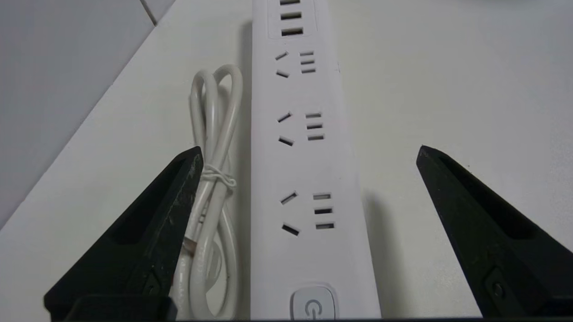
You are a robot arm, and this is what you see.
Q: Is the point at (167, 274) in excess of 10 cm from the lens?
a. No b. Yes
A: a.
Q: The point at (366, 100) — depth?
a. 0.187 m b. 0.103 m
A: a.
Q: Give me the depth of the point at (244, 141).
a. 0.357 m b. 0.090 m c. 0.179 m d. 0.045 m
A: c.
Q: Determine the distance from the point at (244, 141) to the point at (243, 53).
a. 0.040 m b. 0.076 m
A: b.
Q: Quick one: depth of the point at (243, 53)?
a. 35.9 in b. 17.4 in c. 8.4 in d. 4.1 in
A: c.
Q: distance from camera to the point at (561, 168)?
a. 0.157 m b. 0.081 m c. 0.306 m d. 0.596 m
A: a.
